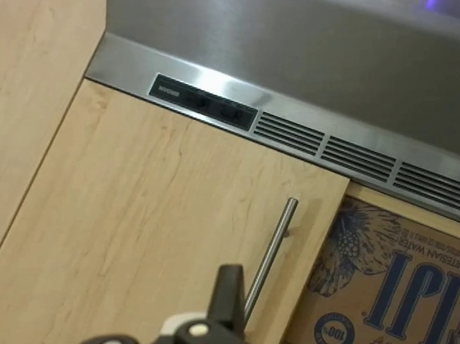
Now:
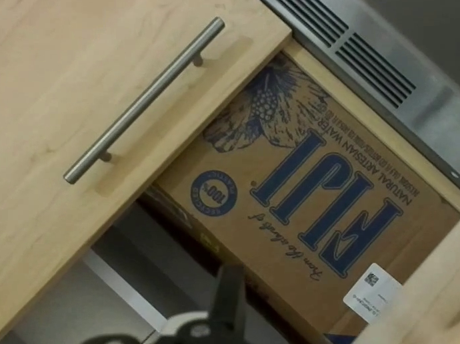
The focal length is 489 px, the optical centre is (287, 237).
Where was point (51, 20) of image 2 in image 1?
[165, 242]
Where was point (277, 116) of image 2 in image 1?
[362, 250]
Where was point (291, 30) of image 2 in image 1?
[349, 179]
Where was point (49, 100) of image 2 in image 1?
[184, 306]
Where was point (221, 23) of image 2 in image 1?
[295, 200]
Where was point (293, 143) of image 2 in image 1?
[384, 267]
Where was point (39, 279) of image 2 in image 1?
out of view
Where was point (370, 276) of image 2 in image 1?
out of view
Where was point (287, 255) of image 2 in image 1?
out of view
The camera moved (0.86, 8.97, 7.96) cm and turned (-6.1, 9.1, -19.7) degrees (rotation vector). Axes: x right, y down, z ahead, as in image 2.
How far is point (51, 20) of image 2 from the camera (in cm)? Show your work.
Match in image 1: (165, 242)
Lens distortion: small
Corrected for the turn = (165, 242) rotated by (6.1, -9.1, 19.7) degrees = (93, 132)
Parallax in y = 132 - 20 = 112 px
Pixels from centre = 132 - 237 = -105 px
Depth = (focal length * move down - pixels from centre * move ahead) / parallax = (489 * 8.97 - (-105) * 7.96) / 112 = (4386.33 - (-835.8)) / 112 = 5222.13 / 112 = 46.6 cm
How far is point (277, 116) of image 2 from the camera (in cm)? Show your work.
Match in image 1: (362, 250)
Lens distortion: small
Corrected for the turn = (362, 250) rotated by (6.1, -9.1, 19.7) degrees = (285, 210)
Parallax in y = 210 - 116 = 94 px
Pixels from centre = 210 - 237 = -27 px
Depth = (focal length * move down - pixels from centre * move ahead) / parallax = (489 * 8.97 - (-27) * 7.96) / 94 = (4386.33 - (-214.92)) / 94 = 4601.25 / 94 = 48.9 cm
